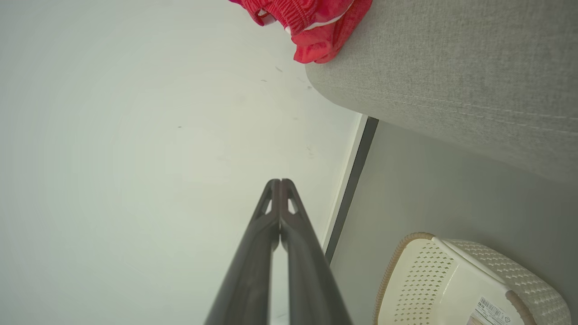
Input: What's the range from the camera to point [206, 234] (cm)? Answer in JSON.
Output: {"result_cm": 76.9}
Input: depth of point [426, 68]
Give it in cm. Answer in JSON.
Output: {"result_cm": 16.5}
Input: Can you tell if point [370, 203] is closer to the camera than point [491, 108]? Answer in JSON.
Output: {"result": false}
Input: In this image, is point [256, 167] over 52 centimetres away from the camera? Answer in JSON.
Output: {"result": true}
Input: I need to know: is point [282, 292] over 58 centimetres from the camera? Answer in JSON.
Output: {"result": true}
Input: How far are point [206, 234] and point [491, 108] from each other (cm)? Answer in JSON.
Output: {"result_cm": 79.7}
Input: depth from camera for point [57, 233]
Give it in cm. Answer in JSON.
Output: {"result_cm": 64.3}
